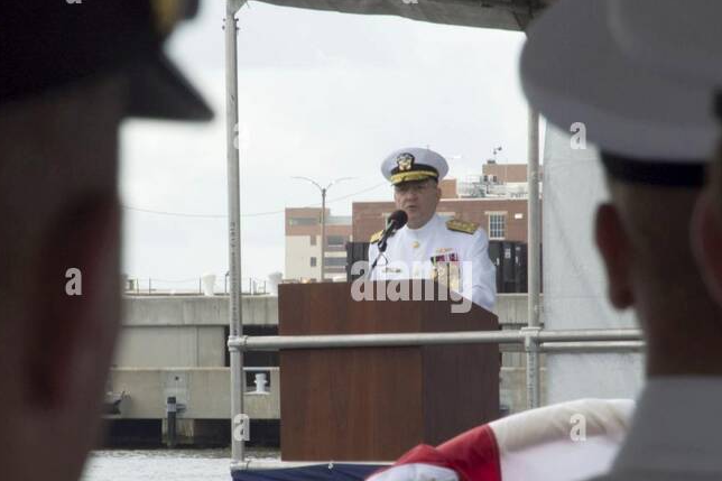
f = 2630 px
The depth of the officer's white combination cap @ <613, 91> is 2.3 metres.
